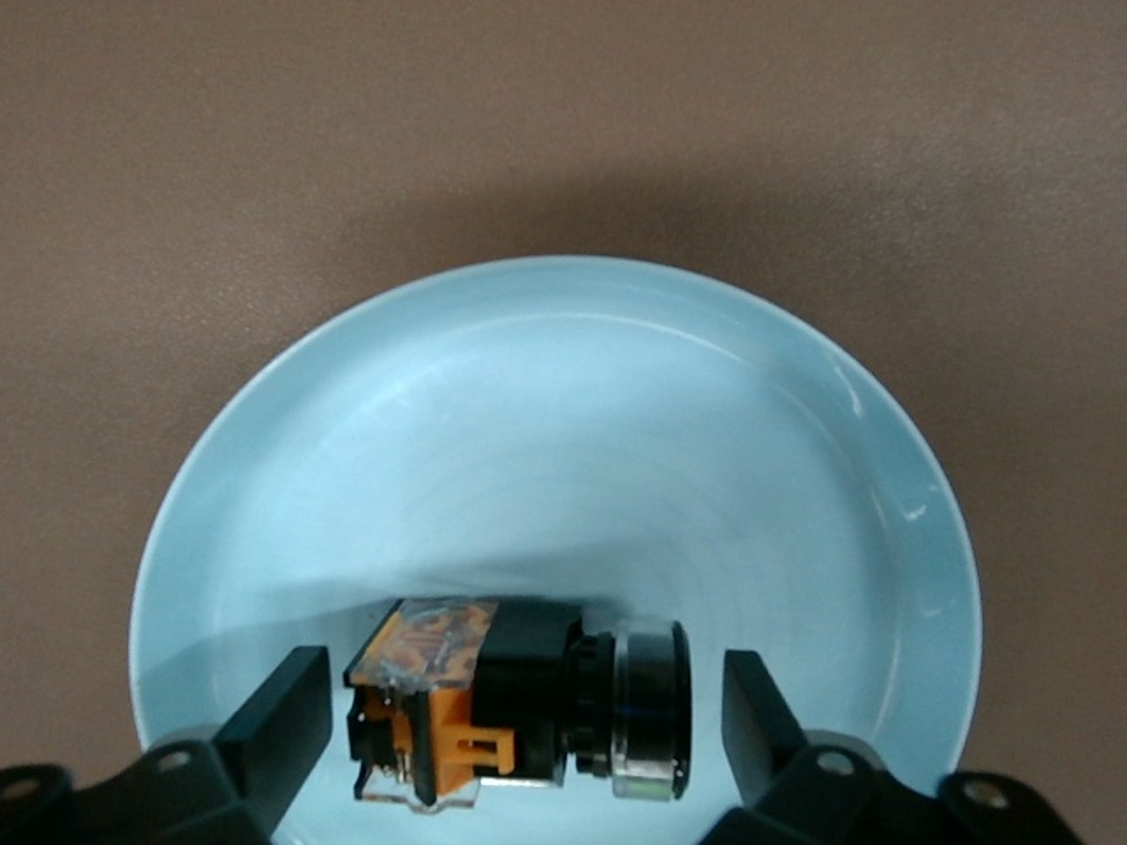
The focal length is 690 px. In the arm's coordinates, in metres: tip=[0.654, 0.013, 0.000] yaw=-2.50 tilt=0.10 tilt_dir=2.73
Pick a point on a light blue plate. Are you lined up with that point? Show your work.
Light blue plate: at (620, 435)
Going straight down, the gripper lands at: (526, 688)
Error right in the picture ≈ 0.024 m
Error up in the picture ≈ 0.062 m
Picture right, in the arm's axes = (cos(yaw), sin(yaw)) = (cos(-2.50), sin(-2.50)) = (-0.801, -0.598)
Picture up, in the arm's axes = (-sin(yaw), cos(yaw)) = (0.598, -0.801)
Move = error right × picture right + error up × picture up = 0.024 × (-0.801, -0.598) + 0.062 × (0.598, -0.801) = (0.018, -0.064) m
New position = tip + move = (0.654, 0.013) + (0.018, -0.064) = (0.672, -0.051) m
Length of the move = √(0.018² + (-0.064)²) = 0.066 m
Lined up (within 0.02 m)? 0.066 ≥ 0.02, so no
